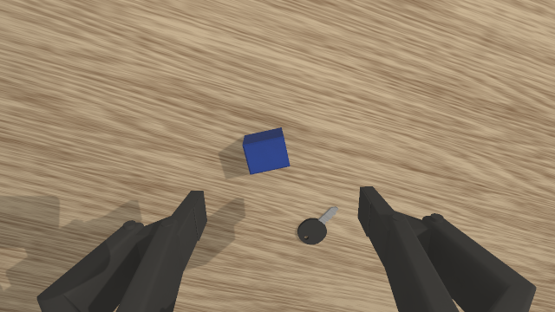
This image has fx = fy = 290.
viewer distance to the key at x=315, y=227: 0.26 metres
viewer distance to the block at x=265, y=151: 0.21 metres
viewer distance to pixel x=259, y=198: 0.25 metres
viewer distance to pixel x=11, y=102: 0.21 metres
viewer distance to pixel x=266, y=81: 0.22 metres
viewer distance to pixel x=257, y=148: 0.20 metres
